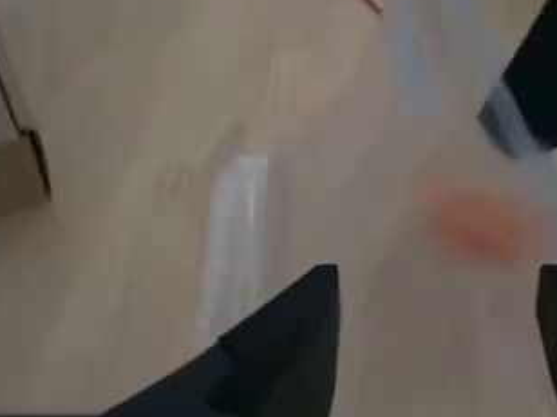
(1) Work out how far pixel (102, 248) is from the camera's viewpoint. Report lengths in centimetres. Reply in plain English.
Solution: The range from the camera to pixel (102, 248) is 24.9 cm.
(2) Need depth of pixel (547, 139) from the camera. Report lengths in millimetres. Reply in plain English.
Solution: Seen from the camera, pixel (547, 139) lies at a depth of 133 mm.
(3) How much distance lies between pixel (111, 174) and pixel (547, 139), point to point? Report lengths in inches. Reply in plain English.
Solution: The segment joining pixel (111, 174) and pixel (547, 139) has a length of 7.4 in.
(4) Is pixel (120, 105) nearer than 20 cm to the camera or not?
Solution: nope
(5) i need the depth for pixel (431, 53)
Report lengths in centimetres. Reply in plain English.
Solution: In camera coordinates, pixel (431, 53) has a depth of 33.0 cm.
